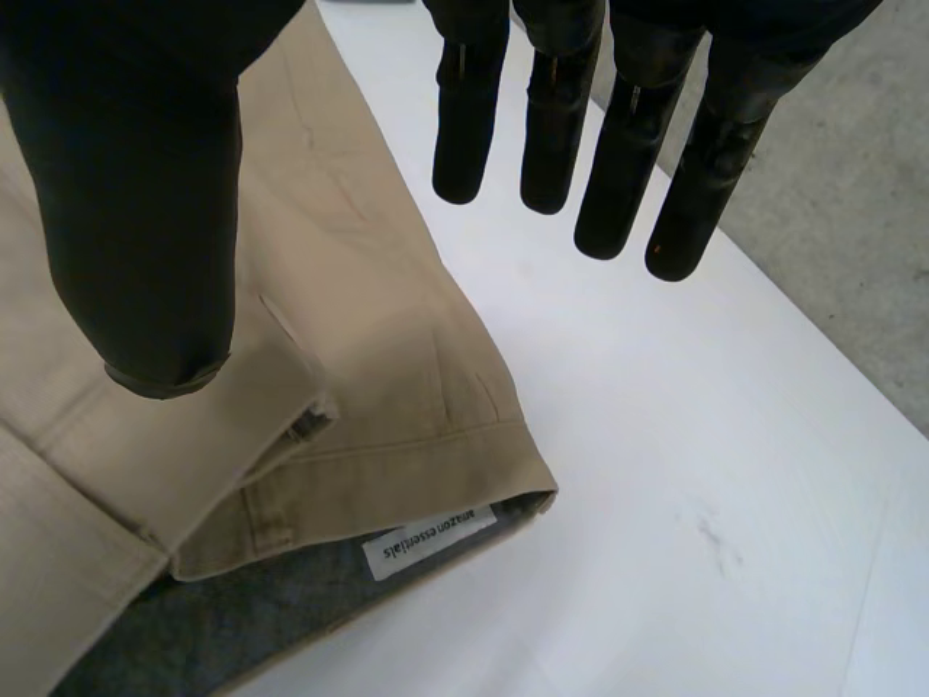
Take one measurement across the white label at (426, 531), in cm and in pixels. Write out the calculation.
Physical size ≈ 1.6 cm
Edge pixels: (421, 519), (436, 551)
Apparent size = √((436 − 421)² + (551 − 519)²) = 35 px
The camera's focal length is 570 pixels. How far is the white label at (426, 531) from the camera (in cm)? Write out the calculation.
Depth = focal length × physical size / apparent size = 570 × 1.6 / 35 = 26.1 cm
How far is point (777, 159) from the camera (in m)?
0.602
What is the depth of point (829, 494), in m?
0.447
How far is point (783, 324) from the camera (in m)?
0.592
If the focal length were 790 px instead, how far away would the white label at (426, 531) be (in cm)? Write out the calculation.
Depth = focal length × physical size / apparent size = 790 × 1.6 / 35 = 36.1 cm
